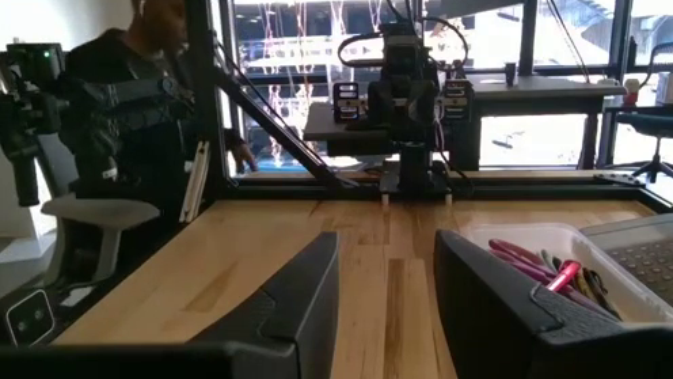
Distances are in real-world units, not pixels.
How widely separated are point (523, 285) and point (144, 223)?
775mm

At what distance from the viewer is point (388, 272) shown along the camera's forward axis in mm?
524

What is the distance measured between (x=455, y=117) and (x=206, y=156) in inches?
17.34

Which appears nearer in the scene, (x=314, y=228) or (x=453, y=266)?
(x=453, y=266)

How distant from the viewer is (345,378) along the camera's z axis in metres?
0.36

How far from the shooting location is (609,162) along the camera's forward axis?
3.30m

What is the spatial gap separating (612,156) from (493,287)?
12.739 feet

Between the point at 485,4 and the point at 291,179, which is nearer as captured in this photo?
the point at 291,179

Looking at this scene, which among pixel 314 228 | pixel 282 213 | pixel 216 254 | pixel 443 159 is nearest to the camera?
pixel 216 254

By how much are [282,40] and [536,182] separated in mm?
2570

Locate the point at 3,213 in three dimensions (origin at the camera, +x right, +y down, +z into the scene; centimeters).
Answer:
(-183.3, 13.4, 242.2)

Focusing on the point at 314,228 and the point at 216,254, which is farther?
the point at 314,228

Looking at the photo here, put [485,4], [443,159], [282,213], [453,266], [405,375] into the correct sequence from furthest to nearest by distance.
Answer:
1. [485,4]
2. [443,159]
3. [282,213]
4. [405,375]
5. [453,266]

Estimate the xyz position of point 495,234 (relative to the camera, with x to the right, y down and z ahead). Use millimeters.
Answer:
(216, 60, 592)

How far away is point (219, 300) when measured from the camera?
1.574 ft

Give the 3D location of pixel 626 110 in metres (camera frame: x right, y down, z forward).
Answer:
(1.491, -0.405, 2.206)

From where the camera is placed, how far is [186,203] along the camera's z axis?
2.416 ft

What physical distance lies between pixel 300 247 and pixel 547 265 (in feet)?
1.01

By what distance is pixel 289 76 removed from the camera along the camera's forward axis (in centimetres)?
305.3

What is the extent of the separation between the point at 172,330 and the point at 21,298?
0.14 metres

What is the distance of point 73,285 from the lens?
51.3 cm

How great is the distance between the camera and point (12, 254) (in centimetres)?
231.1

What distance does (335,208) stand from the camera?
2.436 feet
